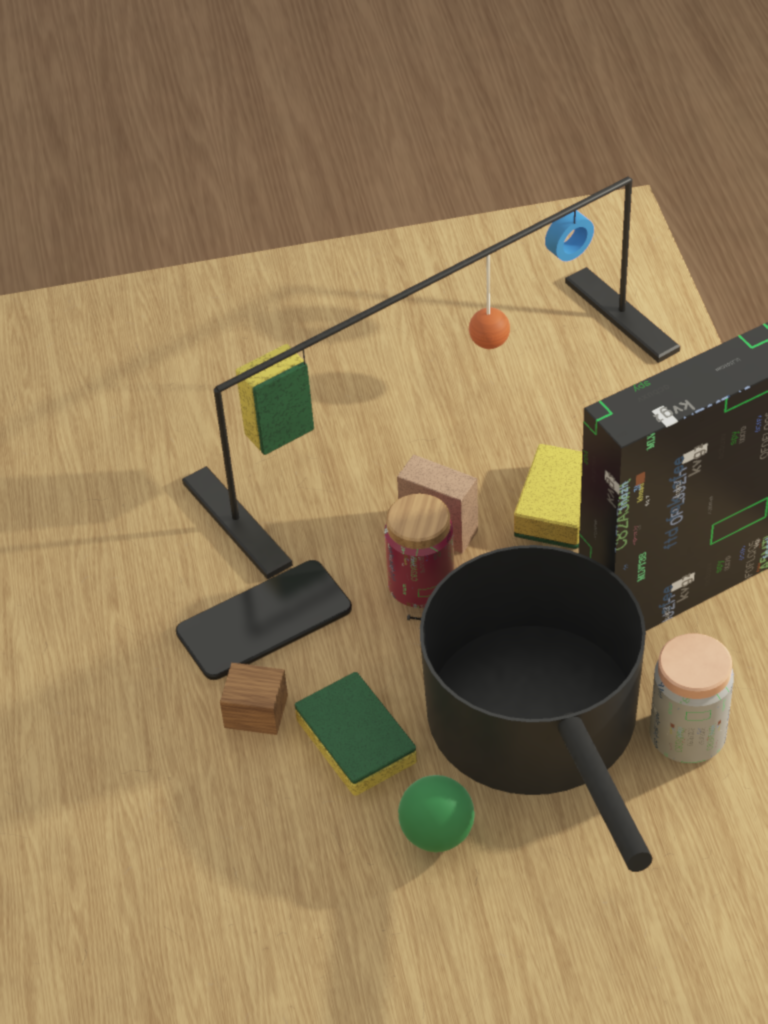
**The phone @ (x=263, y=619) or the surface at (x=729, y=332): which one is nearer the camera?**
the phone @ (x=263, y=619)

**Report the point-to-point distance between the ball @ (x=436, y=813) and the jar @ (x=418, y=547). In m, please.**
0.28 m

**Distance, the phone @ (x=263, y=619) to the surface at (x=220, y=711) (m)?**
0.11 m

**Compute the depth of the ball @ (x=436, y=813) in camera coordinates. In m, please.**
1.82 m

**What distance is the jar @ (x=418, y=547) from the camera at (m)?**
1.98 m

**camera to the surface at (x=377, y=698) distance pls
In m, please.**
1.95 m

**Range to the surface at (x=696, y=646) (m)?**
1.86 m

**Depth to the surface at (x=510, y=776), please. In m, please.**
1.88 m

